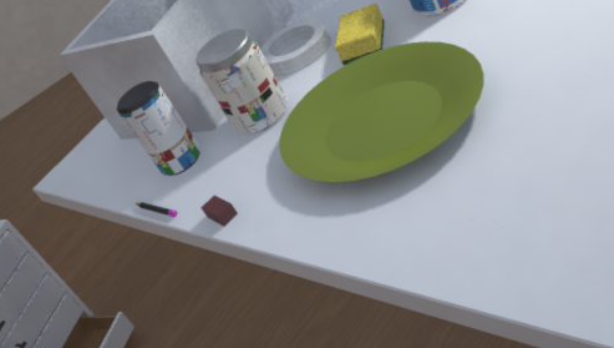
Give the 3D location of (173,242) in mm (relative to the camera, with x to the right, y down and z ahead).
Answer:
(-457, 235, 2493)

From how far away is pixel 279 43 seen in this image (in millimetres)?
1150

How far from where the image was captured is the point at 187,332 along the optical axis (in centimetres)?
212.8

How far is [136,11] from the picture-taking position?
3.926 feet

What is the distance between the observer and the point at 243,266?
2245 mm

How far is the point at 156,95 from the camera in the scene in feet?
3.13

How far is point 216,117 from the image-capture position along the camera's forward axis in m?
1.07

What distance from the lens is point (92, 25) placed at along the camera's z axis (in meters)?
1.12

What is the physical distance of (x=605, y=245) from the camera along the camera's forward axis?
63.3 cm

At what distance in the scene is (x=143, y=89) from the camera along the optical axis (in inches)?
38.21

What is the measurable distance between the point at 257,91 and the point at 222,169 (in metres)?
0.11

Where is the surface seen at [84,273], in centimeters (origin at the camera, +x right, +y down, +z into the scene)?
(-79.9, 35.8, 258.5)

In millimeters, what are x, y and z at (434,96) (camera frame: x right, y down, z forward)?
(148, -91, 886)
